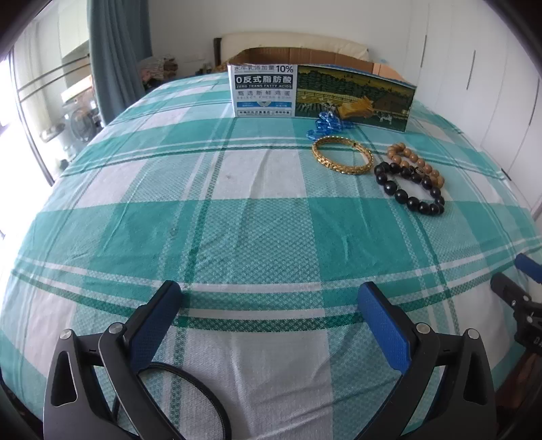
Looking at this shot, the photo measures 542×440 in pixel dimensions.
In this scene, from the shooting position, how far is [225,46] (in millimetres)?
1588

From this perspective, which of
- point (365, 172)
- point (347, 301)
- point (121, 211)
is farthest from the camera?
point (365, 172)

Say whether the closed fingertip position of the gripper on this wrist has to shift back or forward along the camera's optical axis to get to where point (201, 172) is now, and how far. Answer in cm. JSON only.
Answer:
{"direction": "forward", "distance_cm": 5.3}

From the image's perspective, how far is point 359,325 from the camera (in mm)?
97

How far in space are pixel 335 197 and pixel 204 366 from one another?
0.485ft

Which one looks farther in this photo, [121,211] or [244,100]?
[244,100]

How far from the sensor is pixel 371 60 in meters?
1.763

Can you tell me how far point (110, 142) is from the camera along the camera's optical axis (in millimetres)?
253

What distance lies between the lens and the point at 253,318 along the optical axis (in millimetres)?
102

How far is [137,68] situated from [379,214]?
2.079 m

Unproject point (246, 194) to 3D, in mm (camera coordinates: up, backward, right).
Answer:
(23, -163, -18)

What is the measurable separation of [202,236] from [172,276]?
34 millimetres

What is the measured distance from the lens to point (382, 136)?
24.5 centimetres

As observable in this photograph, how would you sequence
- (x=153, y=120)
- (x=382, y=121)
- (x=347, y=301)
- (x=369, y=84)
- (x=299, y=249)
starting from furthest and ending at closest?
(x=153, y=120) → (x=382, y=121) → (x=369, y=84) → (x=299, y=249) → (x=347, y=301)

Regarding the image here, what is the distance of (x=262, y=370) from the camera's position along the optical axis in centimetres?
8.4

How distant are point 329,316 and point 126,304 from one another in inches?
4.77

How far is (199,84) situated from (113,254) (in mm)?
526

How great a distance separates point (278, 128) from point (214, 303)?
218 mm

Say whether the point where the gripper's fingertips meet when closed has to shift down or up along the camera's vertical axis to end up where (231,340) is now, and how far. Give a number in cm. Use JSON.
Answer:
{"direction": "down", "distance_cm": 2.5}

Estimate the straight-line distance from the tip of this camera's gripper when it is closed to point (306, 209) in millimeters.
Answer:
58

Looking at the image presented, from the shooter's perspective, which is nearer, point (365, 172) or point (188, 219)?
point (188, 219)

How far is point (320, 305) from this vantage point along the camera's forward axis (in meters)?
0.106

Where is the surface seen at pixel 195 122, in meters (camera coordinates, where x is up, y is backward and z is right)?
(0.148, -0.265, -0.107)

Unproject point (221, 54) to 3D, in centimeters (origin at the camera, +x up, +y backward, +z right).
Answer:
(182.1, -165.2, -50.7)

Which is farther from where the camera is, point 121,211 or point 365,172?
point 365,172

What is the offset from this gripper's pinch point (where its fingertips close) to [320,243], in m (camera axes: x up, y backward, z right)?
(0.022, -0.003, 0.034)

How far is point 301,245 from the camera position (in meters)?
0.132
